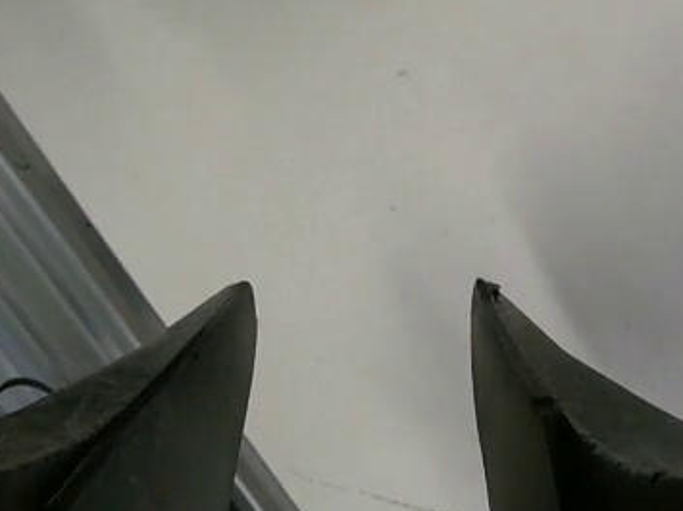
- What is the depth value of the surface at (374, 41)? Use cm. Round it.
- 22 cm.
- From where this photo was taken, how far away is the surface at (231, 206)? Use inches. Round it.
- 11 in.
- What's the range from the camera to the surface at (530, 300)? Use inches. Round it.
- 10 in.
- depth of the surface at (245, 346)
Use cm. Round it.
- 14 cm.
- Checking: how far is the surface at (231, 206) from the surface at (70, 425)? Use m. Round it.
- 0.19 m.
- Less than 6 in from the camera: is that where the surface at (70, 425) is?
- Yes.
